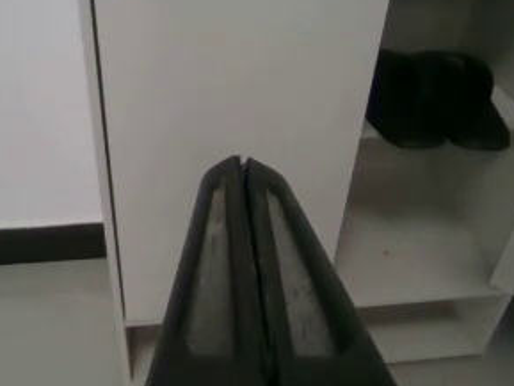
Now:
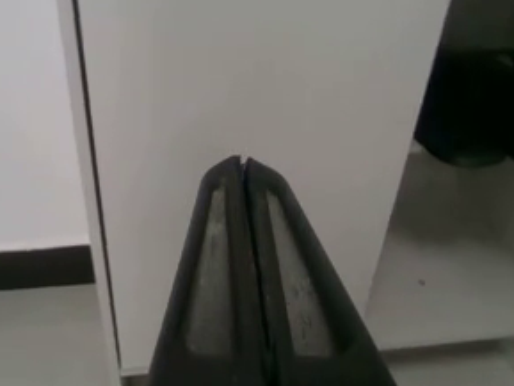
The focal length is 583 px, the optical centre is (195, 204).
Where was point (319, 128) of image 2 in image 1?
[287, 115]
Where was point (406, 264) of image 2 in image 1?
[372, 236]
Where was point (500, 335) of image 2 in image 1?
[450, 295]
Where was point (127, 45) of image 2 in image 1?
[135, 49]
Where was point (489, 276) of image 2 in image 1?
[444, 247]
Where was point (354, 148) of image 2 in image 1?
[316, 131]
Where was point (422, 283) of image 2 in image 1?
[385, 253]
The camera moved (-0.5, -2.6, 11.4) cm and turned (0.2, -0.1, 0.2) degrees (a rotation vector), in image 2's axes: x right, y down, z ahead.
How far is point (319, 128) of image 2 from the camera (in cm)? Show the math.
In image 1: (287, 115)
Lens distortion: small
With the camera's turn undone = (287, 115) rotated by (-0.2, 0.1, -0.2) degrees = (288, 117)
Parallax in x = 288 − 319 = -31 px
Pixels from centre = 288 − 195 = 93 px
Depth = (focal length × move right − pixels from centre × move ahead) / parallax = (583 × (-0.5) − 93 × 11.4) / (-31) = (-291.5 − 1060.2) / (-31) = -1351.7 / (-31) = 43.6 cm
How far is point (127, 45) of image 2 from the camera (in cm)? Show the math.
In image 1: (135, 49)
Lens distortion: small
With the camera's turn undone = (135, 49) rotated by (-0.2, 0.1, -0.2) degrees = (136, 51)
Parallax in x = 136 − 127 = 9 px, too small to triangulate
Estimated depth ≈ 37.0 cm
